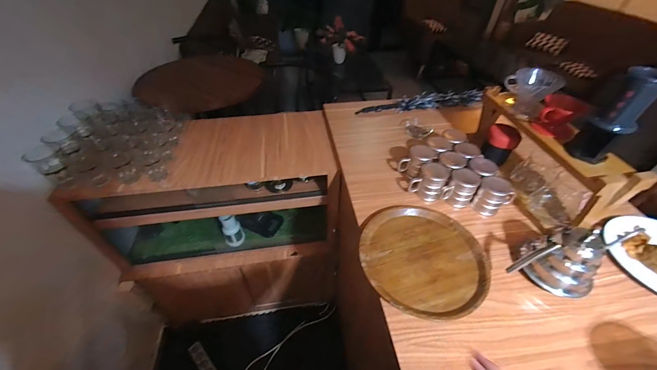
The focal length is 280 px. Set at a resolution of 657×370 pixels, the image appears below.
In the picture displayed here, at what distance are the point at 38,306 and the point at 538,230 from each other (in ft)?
5.57

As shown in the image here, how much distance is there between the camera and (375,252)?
66.0cm

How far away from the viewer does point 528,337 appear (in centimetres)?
54.7

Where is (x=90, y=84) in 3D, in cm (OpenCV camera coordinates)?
(-77.1, -32.5, 89.4)

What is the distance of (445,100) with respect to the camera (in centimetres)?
114.0

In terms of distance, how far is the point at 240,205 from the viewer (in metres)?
1.08

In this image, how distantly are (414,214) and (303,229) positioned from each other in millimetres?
690

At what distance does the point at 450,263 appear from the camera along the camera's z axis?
2.117 ft

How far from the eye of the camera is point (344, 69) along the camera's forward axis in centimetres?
249.2

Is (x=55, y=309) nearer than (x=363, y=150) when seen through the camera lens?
No

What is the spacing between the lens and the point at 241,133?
1.06 m

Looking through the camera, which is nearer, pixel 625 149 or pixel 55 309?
pixel 55 309

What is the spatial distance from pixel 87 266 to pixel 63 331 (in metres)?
0.28

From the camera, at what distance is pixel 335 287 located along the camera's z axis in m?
1.47

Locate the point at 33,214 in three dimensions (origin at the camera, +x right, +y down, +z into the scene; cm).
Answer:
(-91.4, 9.1, 85.3)

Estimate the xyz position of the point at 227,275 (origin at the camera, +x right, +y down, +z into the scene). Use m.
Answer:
(-0.444, 0.402, 1.218)

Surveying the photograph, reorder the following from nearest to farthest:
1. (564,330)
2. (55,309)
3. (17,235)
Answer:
(564,330) → (17,235) → (55,309)

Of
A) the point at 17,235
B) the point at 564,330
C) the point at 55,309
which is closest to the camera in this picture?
the point at 564,330

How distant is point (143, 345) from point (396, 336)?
1330 mm

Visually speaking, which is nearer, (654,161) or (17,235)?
(17,235)

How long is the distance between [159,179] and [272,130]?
0.42m

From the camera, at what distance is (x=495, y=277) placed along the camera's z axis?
2.100 feet

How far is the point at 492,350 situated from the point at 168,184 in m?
0.94
